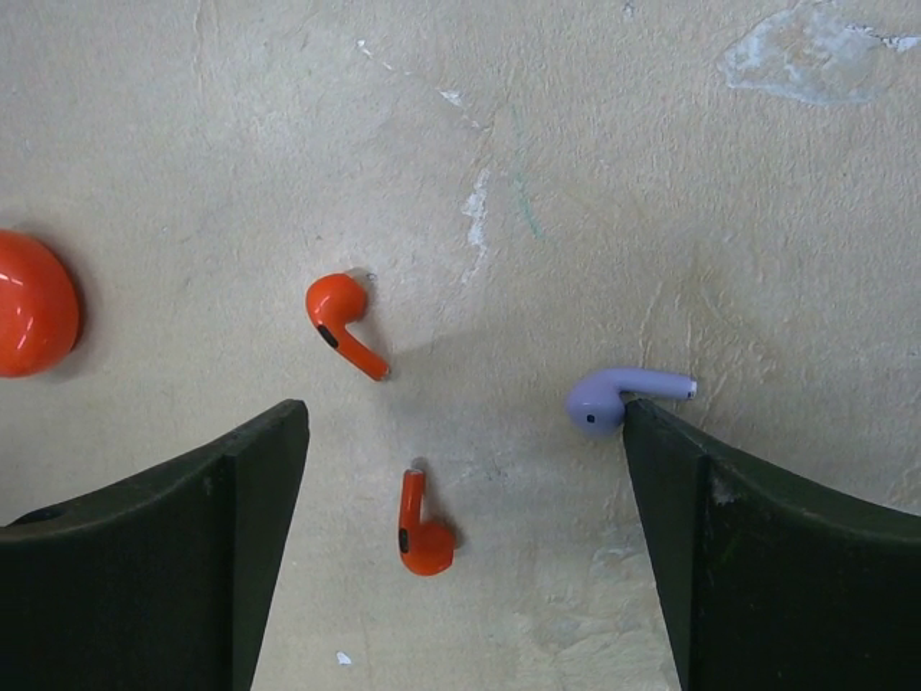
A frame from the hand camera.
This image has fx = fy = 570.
Input: Which direction, right or left, should a viewer glance to move from the red-orange earbud at [337, 298] over to the lilac earbud at [593, 402] in this picture?
Output: right
Input: If the arm is centered on the lilac earbud at [593, 402] and needs to be centered on the red-orange earbud at [337, 298], does it move left or right in the camera view?
Output: left
